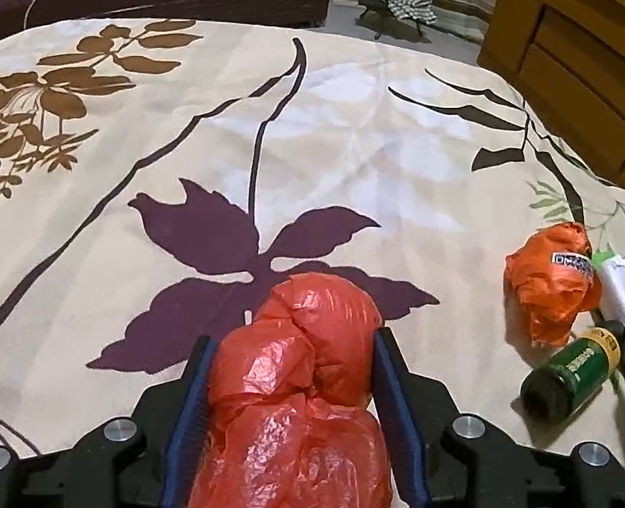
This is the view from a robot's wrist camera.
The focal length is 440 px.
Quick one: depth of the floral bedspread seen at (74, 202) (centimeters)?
17.7 centimetres
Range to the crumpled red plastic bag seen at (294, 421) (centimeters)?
9.3 centimetres
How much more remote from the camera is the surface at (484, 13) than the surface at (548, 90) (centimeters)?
48.4 centimetres
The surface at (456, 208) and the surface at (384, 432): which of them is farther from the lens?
the surface at (456, 208)
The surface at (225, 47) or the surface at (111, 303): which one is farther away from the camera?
the surface at (225, 47)
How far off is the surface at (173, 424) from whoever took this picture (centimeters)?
8.0 centimetres
